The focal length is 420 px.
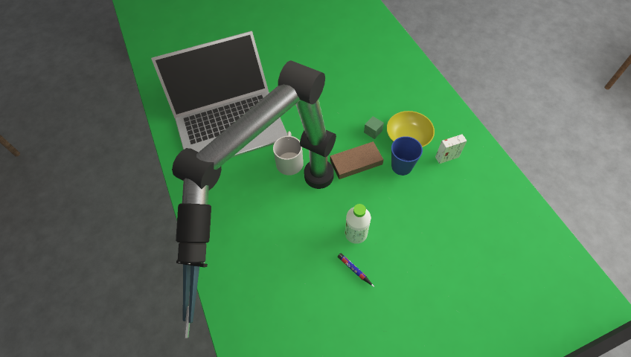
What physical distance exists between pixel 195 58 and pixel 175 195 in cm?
42.8

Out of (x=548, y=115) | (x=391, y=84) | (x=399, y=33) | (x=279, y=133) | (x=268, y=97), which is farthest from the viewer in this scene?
(x=548, y=115)

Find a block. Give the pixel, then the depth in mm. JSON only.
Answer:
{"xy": [373, 127], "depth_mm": 1278}

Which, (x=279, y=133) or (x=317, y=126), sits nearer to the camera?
(x=317, y=126)

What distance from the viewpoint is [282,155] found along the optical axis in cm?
127.8

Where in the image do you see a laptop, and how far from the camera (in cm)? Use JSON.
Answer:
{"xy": [215, 90], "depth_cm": 135.4}

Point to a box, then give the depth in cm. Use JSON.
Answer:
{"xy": [356, 160], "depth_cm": 123.6}

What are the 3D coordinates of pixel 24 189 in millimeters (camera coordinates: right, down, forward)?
(-1416, 53, 2056)

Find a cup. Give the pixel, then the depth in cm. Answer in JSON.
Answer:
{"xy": [405, 152], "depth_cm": 124.3}

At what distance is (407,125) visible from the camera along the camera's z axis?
132.7 centimetres

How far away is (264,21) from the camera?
5.251 ft

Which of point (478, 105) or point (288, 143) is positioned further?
point (478, 105)

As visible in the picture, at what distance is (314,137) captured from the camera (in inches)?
39.80

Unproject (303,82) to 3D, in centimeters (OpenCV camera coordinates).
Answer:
(-2.3, -18.2, 79.8)

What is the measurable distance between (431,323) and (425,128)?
58.4 centimetres

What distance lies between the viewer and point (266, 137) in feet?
4.279

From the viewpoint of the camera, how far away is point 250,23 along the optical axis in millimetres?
1598

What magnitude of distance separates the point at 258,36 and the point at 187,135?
1.632ft

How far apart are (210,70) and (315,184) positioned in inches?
19.74

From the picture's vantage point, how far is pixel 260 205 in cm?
119.5

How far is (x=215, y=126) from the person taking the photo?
1.330m
